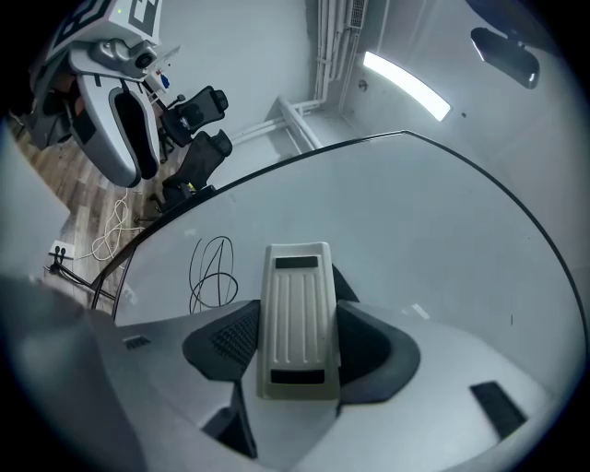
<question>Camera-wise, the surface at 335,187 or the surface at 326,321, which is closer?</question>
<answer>the surface at 326,321</answer>
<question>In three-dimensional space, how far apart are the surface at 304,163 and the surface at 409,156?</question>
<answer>214 mm</answer>
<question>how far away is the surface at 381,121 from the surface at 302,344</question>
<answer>2797 mm</answer>
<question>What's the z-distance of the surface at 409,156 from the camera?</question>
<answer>211 mm</answer>
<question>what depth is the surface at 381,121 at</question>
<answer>1658 mm</answer>
